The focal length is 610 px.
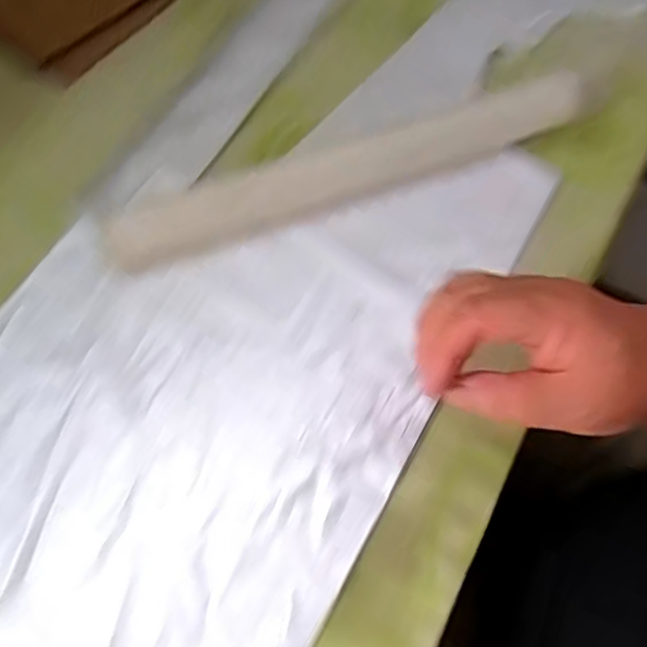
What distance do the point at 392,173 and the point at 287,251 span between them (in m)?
0.098

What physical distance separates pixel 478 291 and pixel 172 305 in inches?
8.77

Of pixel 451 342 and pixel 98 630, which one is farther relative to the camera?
pixel 98 630

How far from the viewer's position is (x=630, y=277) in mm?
1020

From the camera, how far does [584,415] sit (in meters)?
0.291

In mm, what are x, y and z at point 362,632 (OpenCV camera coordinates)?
(21, 167, 328)

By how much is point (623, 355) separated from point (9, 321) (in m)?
0.385

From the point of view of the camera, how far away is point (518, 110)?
466mm

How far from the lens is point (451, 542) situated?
13.42 inches

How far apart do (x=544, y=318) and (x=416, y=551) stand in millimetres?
154

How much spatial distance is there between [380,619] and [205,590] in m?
0.098

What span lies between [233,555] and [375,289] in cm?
19.4

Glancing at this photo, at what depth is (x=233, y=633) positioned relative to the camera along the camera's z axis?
1.082ft

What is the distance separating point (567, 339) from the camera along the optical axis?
28.0cm

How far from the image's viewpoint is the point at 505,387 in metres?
0.295

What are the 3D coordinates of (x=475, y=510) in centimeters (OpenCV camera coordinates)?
(8.6, 10.6, 34.4)

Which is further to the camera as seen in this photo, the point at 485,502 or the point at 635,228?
the point at 635,228

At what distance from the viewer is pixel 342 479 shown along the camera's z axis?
1.184 feet

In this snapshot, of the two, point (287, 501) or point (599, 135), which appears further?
point (599, 135)

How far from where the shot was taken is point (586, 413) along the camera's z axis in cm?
29.0

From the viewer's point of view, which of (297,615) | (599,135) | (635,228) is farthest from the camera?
(635,228)

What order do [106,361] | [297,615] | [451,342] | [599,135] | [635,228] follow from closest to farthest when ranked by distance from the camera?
[451,342], [297,615], [106,361], [599,135], [635,228]

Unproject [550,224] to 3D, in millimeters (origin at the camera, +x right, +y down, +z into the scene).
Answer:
(165, -72, 441)
